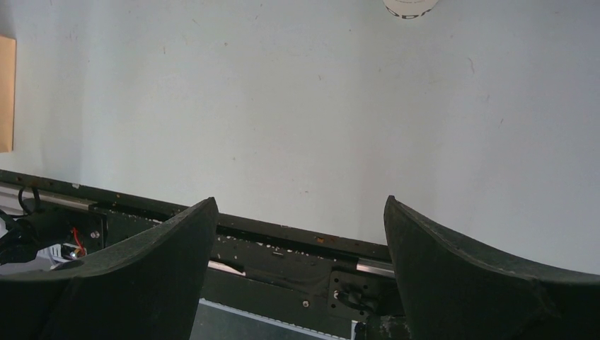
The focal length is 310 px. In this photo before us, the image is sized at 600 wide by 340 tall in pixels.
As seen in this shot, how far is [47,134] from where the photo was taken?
556 millimetres

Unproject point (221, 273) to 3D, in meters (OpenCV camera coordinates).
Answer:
(-0.130, 0.164, 0.485)

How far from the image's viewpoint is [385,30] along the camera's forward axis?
366mm

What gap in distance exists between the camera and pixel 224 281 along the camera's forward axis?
485 millimetres

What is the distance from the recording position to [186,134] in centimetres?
46.8

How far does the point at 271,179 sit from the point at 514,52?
331 mm

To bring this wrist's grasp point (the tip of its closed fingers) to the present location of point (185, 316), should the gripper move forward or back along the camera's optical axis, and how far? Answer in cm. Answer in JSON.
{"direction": "back", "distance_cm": 4.0}

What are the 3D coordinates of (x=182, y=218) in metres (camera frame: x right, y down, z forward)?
(-0.044, 0.018, 0.112)

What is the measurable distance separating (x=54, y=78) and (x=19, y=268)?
414 millimetres

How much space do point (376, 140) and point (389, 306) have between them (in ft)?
0.673

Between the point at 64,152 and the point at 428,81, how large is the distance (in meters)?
0.620

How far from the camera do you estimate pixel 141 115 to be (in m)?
0.488

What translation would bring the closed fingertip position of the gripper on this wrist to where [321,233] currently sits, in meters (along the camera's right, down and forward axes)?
(0.028, 0.072, 0.281)

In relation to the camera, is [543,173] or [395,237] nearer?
[395,237]

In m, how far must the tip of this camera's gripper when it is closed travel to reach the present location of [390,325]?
0.222

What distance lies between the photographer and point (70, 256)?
22.89 inches

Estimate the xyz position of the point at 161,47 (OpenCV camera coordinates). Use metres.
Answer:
(-0.213, -0.186, 0.458)

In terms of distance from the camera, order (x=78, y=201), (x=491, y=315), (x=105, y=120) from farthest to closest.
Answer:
(x=78, y=201), (x=105, y=120), (x=491, y=315)

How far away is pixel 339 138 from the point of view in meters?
0.402

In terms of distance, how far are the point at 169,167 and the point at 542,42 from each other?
0.516m

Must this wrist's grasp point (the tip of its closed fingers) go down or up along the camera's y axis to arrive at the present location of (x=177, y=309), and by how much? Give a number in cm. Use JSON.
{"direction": "down", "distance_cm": 3.0}

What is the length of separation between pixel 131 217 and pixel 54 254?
227mm

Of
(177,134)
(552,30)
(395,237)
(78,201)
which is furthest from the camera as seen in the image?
(78,201)

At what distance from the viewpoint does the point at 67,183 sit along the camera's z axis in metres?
0.563

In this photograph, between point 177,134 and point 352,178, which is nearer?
point 352,178

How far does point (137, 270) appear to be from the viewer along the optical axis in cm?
7.7

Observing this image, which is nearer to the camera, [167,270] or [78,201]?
[167,270]
